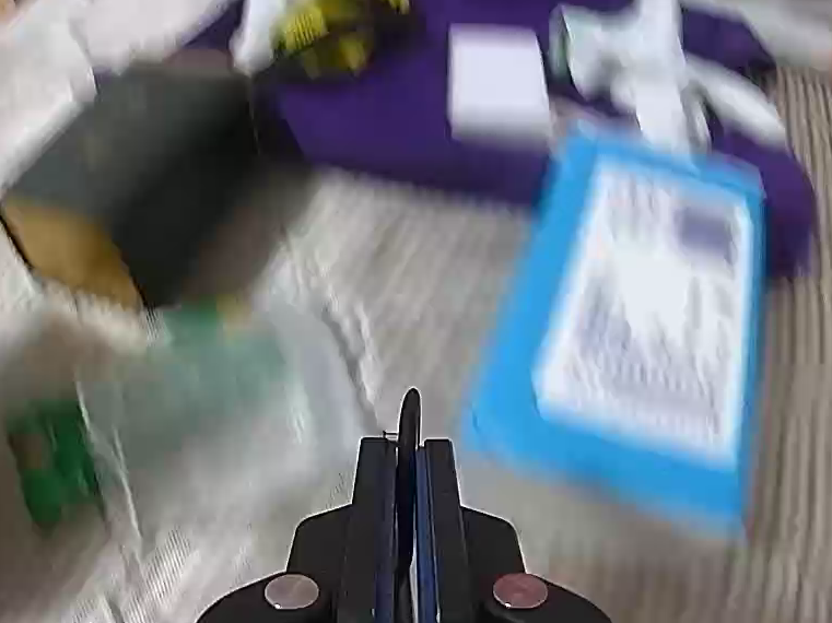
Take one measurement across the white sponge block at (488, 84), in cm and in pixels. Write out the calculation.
Actual span ≈ 5.1 cm
Opposite edges: (448, 84), (546, 84)
Span in the image = 546 − 448 = 98 px
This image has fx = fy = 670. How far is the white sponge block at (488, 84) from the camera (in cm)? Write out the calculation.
Depth = focal length × actual span / span in the image = 670 × 5.1 / 98 = 34.9 cm
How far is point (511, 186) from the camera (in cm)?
31.0
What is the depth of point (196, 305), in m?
0.294
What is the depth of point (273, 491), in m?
0.238
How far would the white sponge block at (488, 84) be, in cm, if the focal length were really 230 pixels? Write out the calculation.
Depth = focal length × actual span / span in the image = 230 × 5.1 / 98 = 12.0 cm
